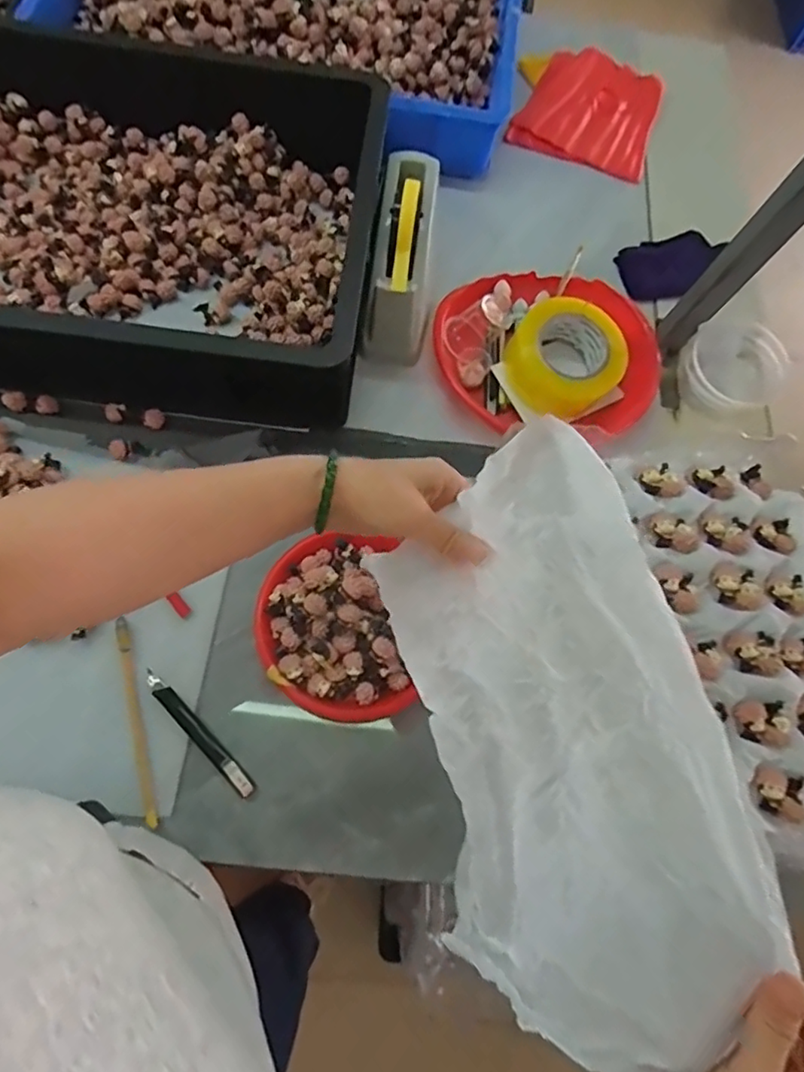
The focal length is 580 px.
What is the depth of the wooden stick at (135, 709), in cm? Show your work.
Opposite edges: (121, 618), (152, 828)
Actual size ≈ 18.6 cm
Size in the image = √((152 - 121)² + (828 - 618)²) = 212 px
Distance = focal length · actual size / size in the image = 580 · 18.6 / 212 = 50.9 cm
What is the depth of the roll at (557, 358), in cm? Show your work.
Opposite edges: (502, 358), (628, 358)
Actual size ≈ 14.0 cm
Size in the image = 628 - 502 = 126 px
Distance = focal length · actual size / size in the image = 580 · 14.0 / 126 = 64.4 cm
